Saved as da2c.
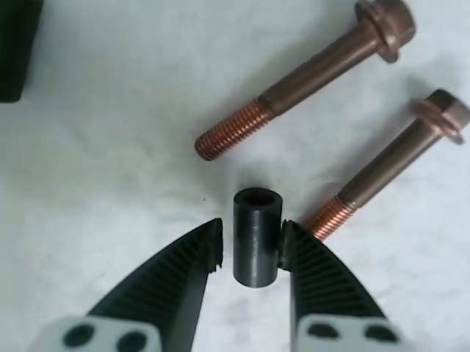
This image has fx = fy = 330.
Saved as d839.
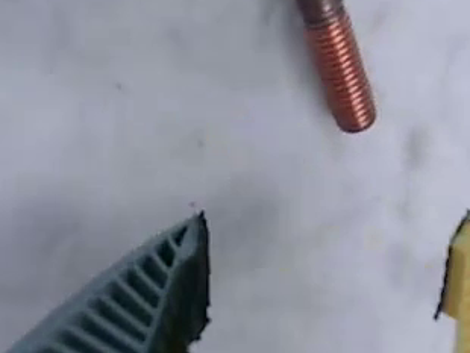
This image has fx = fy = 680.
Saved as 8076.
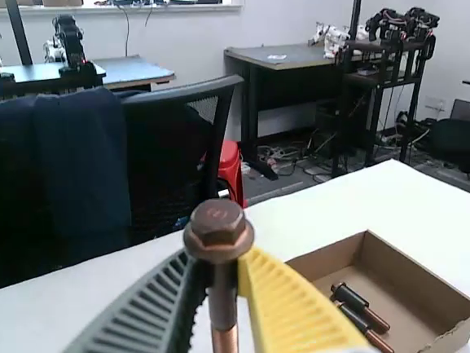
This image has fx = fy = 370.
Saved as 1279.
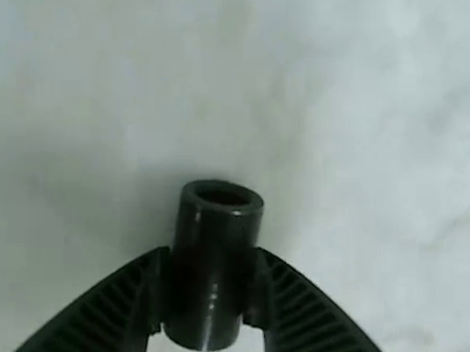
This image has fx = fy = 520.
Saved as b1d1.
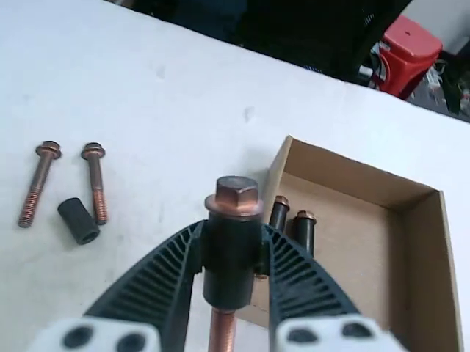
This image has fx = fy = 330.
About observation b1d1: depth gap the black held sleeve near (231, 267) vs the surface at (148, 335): 1.9 inches
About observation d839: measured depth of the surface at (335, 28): 5.7 inches
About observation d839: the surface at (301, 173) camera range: 6.5 inches
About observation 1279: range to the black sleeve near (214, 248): 4.2 inches
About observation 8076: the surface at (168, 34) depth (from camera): 95.5 inches
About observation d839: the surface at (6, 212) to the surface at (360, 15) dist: 3.7 inches
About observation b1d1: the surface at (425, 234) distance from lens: 12.0 inches
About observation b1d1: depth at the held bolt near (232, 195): 4.5 inches
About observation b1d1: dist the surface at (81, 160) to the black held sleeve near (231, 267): 9.2 inches
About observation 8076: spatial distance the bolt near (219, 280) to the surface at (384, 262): 16.1 inches
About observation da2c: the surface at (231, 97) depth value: 4.6 inches
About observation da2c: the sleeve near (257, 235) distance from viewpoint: 4.6 inches
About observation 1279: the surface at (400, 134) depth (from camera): 4.6 inches
